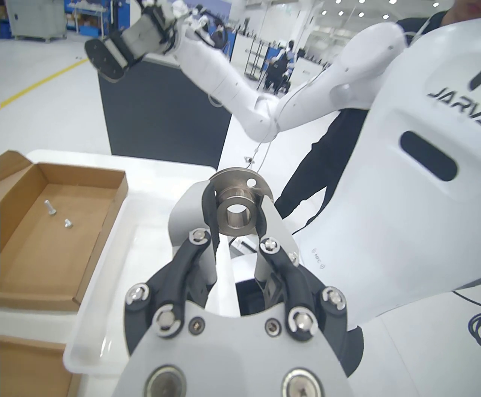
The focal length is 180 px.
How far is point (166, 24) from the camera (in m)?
0.235
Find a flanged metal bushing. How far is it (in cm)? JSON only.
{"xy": [241, 179], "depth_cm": 13.5}
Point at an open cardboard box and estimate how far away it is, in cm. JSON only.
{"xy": [41, 259], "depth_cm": 33.3}
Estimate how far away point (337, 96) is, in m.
0.366
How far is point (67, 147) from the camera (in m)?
1.575
